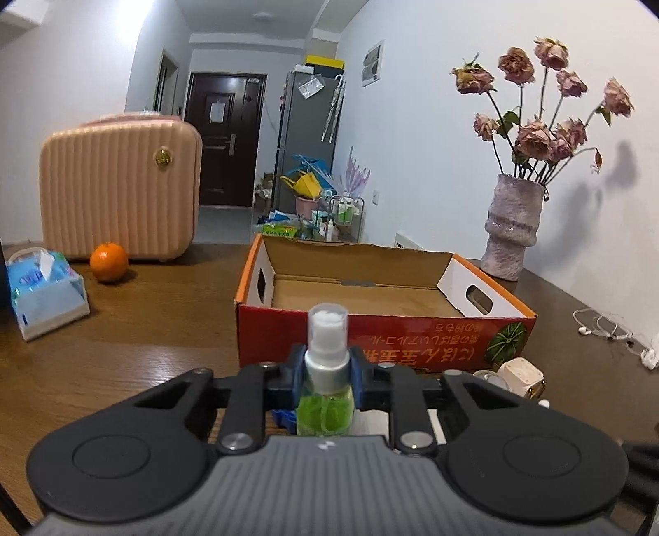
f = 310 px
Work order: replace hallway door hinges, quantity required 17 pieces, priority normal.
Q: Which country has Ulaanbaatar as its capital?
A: Mongolia
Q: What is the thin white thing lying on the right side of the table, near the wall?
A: A white cable
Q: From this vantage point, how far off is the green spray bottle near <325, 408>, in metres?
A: around 0.129 m
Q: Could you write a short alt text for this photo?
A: A black gripper reaches over a wooden table holding an open box, a small suitcase, an orange fruit and a vase of dried-looking roses.
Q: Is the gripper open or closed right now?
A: The gripper looks closed around the small clear bottle in front of it.
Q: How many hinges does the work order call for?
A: 17 pieces
